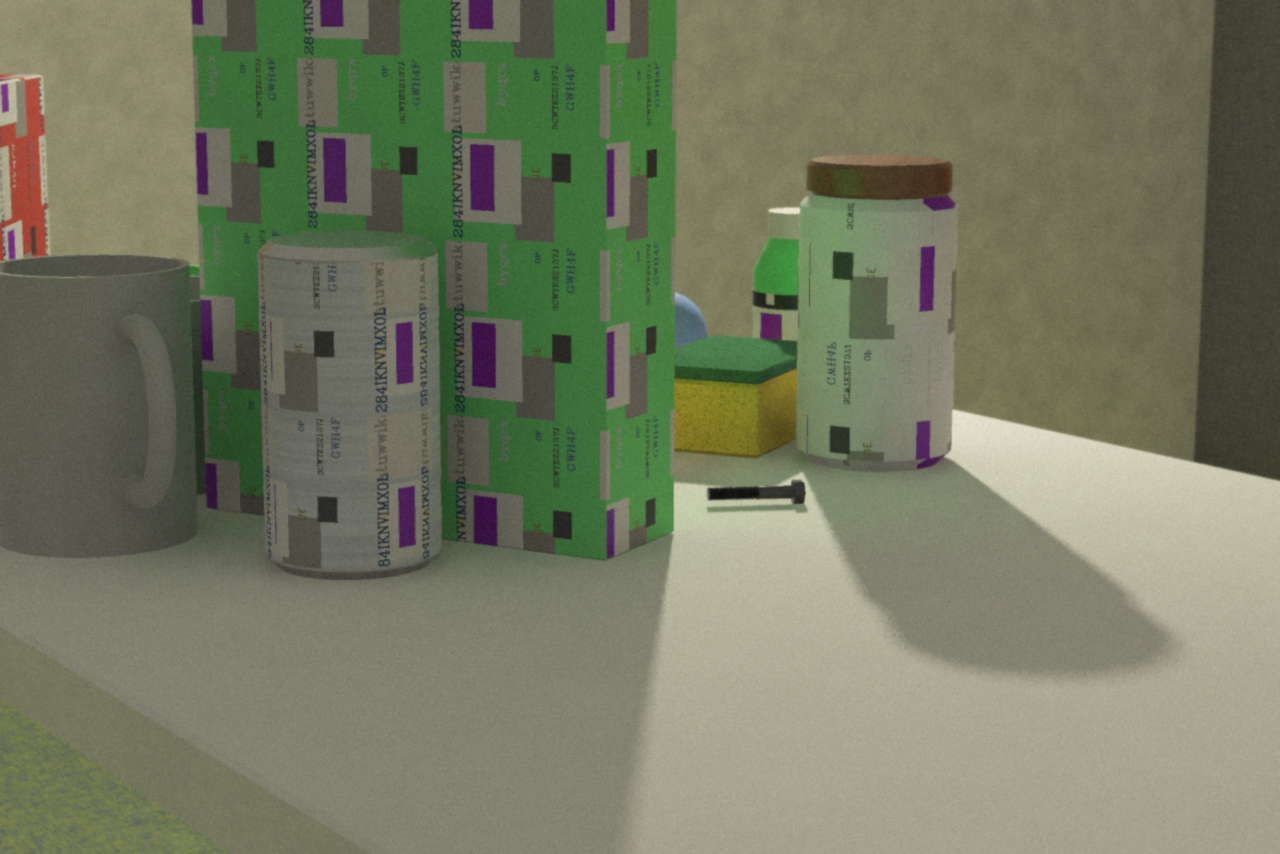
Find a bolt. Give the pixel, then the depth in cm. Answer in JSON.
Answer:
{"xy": [760, 492], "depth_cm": 102.5}

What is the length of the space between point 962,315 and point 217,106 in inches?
167.16

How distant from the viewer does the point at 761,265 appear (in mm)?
1246

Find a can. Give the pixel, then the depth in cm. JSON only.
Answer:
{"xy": [350, 403], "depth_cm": 88.2}

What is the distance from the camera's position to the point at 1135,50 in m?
5.285

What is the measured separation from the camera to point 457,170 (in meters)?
0.931

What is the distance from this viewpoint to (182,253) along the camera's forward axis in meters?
4.184

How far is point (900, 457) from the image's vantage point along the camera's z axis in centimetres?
108.8

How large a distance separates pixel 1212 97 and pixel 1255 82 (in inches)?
5.14

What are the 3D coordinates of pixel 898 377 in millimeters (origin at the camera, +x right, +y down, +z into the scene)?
(114, -22, 1081)

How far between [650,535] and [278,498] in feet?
0.489

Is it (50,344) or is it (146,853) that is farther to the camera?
(146,853)

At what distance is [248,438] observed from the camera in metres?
0.999

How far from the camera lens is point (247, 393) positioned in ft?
3.267

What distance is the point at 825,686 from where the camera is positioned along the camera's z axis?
2.515 feet

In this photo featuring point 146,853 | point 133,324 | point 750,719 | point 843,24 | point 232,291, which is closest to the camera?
point 750,719

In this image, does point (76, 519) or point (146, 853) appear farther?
point (146, 853)

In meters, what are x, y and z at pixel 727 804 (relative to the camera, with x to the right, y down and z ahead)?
(0.023, 0.101, 0.658)

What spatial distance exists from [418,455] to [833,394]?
25.4 centimetres
